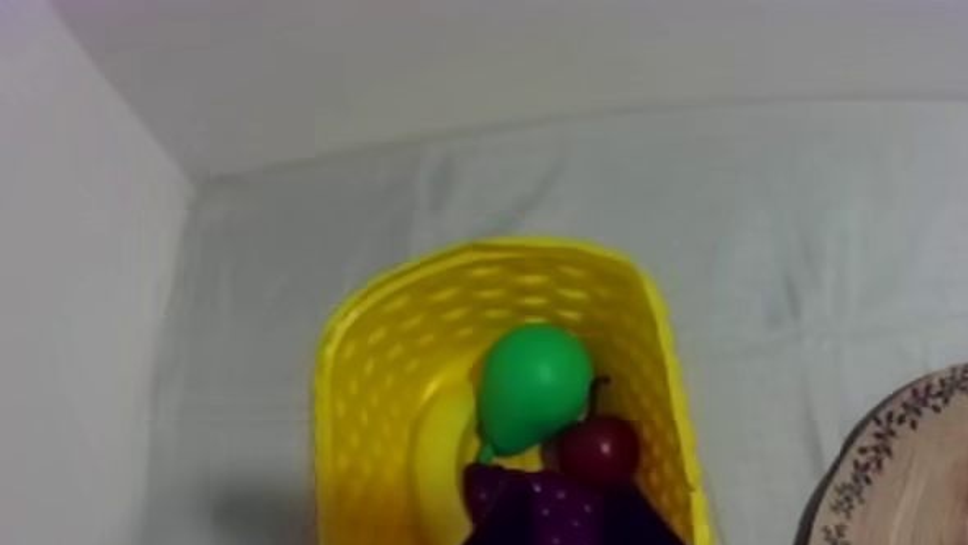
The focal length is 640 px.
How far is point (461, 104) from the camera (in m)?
0.505
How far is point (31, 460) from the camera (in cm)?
30.8
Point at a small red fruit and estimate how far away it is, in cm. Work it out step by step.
Position in the image: (599, 448)
Edges: (557, 450), (639, 450)
Size in pixels = 639 − 557 = 82 px
Physical size ≈ 4.9 cm
Depth = focal length × physical size ÷ size in pixels = 640 × 4.9 ÷ 82 = 38.2 cm
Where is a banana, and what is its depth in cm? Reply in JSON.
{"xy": [440, 468], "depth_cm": 39.1}
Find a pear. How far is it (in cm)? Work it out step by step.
Position in the image: (534, 386)
Edges: (534, 322), (534, 445)
Size in pixels = 445 − 322 = 123 px
Physical size ≈ 7.5 cm
Depth = focal length × physical size ÷ size in pixels = 640 × 7.5 ÷ 123 = 39.0 cm
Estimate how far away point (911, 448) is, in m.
0.377
